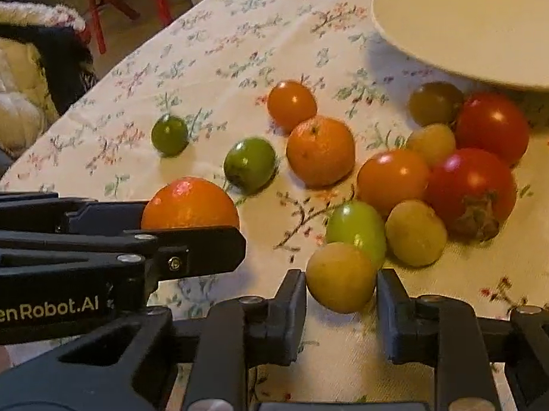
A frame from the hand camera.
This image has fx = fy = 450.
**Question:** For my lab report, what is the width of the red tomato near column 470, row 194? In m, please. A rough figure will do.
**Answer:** Maybe 0.04 m.

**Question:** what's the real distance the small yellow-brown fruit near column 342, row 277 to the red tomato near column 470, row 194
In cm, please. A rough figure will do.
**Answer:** 7 cm

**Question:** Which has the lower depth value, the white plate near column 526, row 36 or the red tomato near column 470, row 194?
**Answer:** Pretty sure it's the red tomato.

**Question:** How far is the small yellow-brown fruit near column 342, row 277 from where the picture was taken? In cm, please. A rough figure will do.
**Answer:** Estimated at 14 cm.

